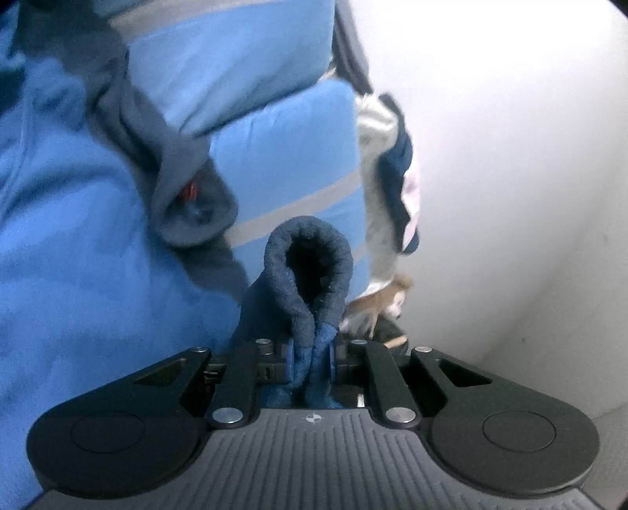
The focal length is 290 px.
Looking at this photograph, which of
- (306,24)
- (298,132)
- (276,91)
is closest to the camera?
(306,24)

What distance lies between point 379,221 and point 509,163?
23.98 inches

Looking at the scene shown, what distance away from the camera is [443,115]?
727mm

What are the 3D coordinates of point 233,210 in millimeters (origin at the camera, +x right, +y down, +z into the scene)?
(-101, -71, 369)

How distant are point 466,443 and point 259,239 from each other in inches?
19.30

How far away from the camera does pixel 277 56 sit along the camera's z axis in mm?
308

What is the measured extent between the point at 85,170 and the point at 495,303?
1.919m

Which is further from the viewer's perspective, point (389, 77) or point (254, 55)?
point (389, 77)

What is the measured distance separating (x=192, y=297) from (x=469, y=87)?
901 millimetres

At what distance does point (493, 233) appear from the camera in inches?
43.21

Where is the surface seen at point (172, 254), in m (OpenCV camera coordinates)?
(-0.182, -0.014, 0.357)

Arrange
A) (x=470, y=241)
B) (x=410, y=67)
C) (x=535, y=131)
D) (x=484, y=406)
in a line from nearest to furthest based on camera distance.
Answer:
(x=484, y=406), (x=410, y=67), (x=535, y=131), (x=470, y=241)

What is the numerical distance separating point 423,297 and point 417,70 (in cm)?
104.1

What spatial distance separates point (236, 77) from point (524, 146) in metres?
1.024

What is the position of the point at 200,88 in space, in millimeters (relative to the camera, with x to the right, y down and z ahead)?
(-133, -213, 289)

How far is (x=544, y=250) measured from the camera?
4.045 ft

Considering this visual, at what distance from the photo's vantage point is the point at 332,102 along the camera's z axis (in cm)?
41.4

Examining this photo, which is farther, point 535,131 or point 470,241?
point 470,241

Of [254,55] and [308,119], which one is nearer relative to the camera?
[254,55]

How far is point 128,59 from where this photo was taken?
0.205 meters

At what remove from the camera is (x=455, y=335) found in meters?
1.758

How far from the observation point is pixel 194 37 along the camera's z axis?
23.5cm

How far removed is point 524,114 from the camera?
0.698 meters
